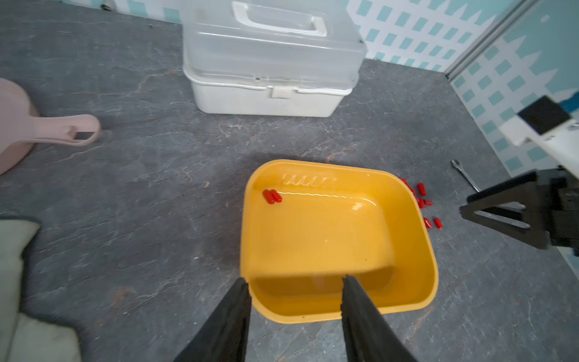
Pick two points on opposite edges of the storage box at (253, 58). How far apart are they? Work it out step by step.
Physical span ≈ 25.3 cm
Edge pixels: (183, 58), (363, 58)
Apparent span = 363 - 183 = 180 px
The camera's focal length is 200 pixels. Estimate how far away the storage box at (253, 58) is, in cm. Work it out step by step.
Depth = focal length · physical span / apparent span = 200 · 25.3 / 180 = 28.1 cm
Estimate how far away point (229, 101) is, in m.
0.313
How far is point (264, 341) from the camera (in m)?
0.226
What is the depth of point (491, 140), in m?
0.607
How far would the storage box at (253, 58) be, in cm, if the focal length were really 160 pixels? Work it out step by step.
Depth = focal length · physical span / apparent span = 160 · 25.3 / 180 = 22.5 cm
